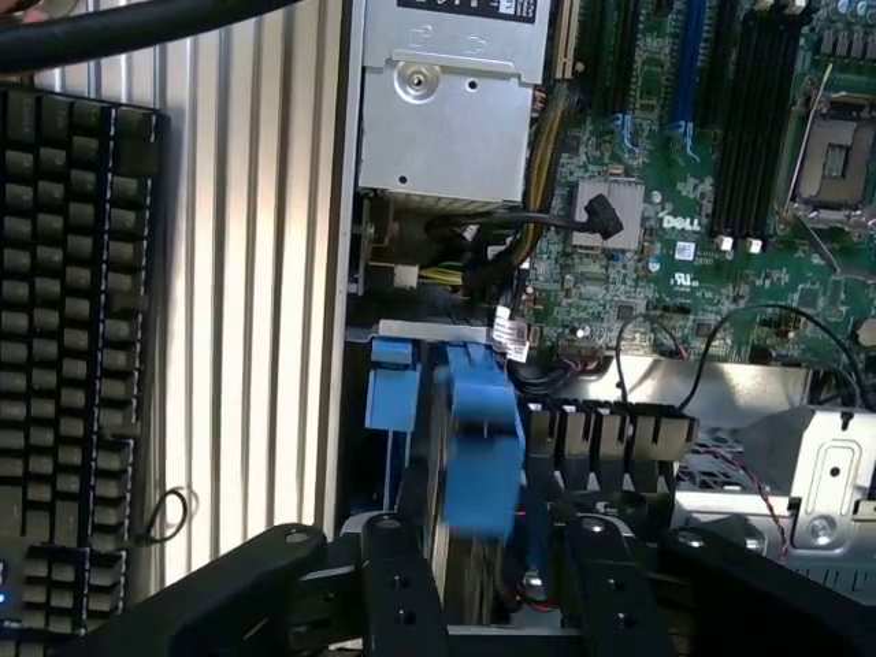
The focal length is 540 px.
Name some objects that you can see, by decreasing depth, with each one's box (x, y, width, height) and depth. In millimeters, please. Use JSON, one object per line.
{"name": "green motherboard", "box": [521, 0, 355, 363], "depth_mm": 370}
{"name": "black keyboard", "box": [0, 88, 168, 569], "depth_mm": 322}
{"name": "black cable connector", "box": [580, 194, 44, 47], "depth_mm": 294}
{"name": "black cable connector", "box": [424, 194, 199, 47], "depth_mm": 291}
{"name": "silver power supply", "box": [359, 0, 191, 211], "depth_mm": 198}

